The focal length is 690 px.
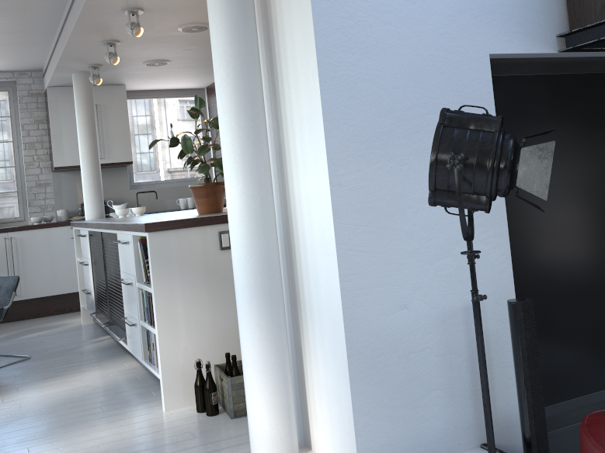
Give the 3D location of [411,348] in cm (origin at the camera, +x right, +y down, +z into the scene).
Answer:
(50, 56, 324)

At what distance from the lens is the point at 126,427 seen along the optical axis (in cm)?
420

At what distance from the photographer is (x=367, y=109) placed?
3137mm

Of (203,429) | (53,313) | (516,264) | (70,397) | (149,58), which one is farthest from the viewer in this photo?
(53,313)

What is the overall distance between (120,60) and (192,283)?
4244 millimetres

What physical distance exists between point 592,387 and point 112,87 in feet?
24.3

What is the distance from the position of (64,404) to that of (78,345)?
2.11 m

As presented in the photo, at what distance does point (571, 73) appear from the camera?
3.81 metres

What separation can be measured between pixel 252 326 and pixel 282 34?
1.44m

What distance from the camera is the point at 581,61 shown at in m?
3.85

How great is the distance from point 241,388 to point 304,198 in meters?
1.45

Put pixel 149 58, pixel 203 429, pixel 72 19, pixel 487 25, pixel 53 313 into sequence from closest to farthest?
pixel 487 25 → pixel 203 429 → pixel 72 19 → pixel 149 58 → pixel 53 313

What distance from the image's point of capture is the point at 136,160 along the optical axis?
10.0 meters

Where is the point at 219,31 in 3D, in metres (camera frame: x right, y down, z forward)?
(-0.41, -0.96, 3.32)

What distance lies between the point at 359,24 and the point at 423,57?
373 mm

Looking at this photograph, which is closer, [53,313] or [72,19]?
[72,19]

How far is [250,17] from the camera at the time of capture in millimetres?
3345

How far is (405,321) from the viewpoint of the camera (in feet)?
10.6

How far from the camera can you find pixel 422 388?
327cm

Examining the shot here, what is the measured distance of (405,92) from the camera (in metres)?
3.22

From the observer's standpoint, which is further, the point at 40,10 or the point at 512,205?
the point at 40,10

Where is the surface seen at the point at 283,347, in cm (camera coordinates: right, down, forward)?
(-10, 59, 343)

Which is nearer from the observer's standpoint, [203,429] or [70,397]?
[203,429]
